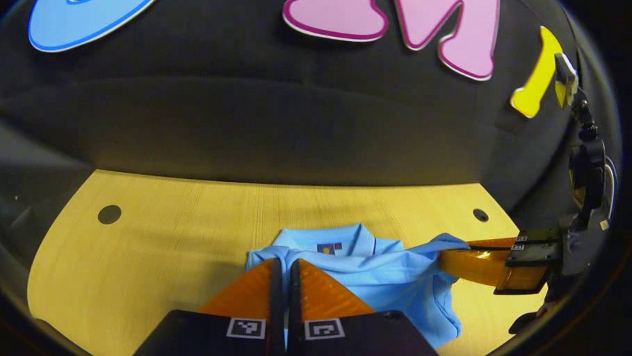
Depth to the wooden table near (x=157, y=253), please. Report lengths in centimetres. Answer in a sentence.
The distance from the camera to the wooden table near (x=157, y=253) is 23.8 centimetres.
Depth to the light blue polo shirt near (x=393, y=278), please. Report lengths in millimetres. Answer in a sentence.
The light blue polo shirt near (x=393, y=278) is at a depth of 176 millimetres.
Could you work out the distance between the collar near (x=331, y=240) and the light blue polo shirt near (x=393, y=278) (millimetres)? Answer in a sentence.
distance from the collar near (x=331, y=240) to the light blue polo shirt near (x=393, y=278) is roughly 181 millimetres
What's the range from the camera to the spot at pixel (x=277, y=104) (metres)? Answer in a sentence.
The spot at pixel (x=277, y=104) appears at a camera distance of 0.240 metres.
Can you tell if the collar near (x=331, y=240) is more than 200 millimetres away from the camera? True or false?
True
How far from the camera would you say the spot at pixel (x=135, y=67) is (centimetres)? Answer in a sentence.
Seen from the camera, the spot at pixel (x=135, y=67) lies at a depth of 15.5 centimetres.
